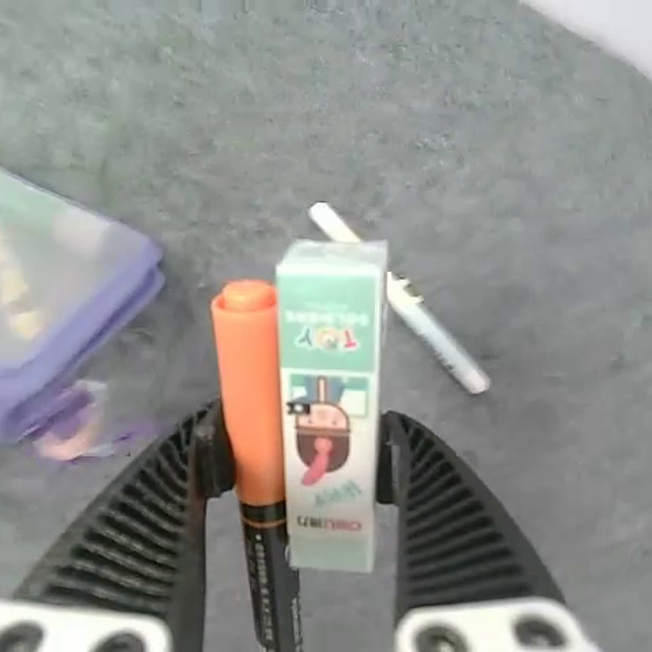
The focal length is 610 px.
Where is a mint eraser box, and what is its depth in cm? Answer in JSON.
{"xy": [330, 281], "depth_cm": 10.1}
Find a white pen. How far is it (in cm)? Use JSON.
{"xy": [405, 299], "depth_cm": 34.9}
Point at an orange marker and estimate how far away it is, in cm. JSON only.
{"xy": [246, 306], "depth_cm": 10.9}
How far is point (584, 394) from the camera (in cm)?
37.2
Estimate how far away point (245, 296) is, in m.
0.110
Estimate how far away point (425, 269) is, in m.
0.366
